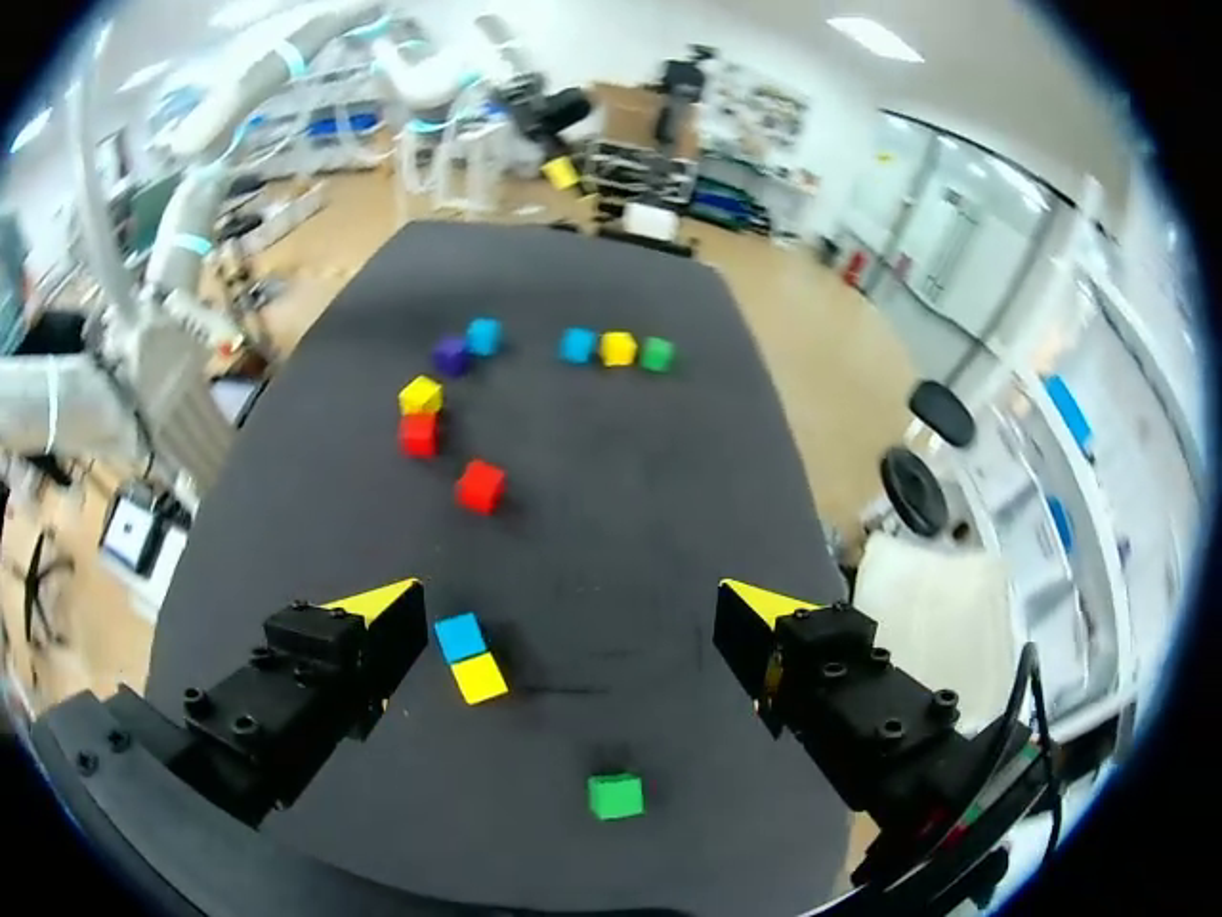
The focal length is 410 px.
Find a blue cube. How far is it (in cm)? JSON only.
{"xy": [461, 639], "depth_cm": 24.9}
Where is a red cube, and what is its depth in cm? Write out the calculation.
Position in the image: (482, 486)
Edges: (469, 509), (491, 465)
Size in the image = √((491 − 469)² + (509 − 465)²) = 49 px
Physical size ≈ 4.3 cm
Depth = focal length × physical size / size in the image = 410 × 4.3 / 49 = 36.0 cm
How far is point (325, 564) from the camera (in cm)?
28.1
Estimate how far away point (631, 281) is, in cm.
66.8
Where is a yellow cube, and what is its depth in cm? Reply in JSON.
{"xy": [482, 682], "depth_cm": 23.3}
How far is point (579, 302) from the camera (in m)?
0.589
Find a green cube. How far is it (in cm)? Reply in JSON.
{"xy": [659, 352], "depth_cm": 50.3}
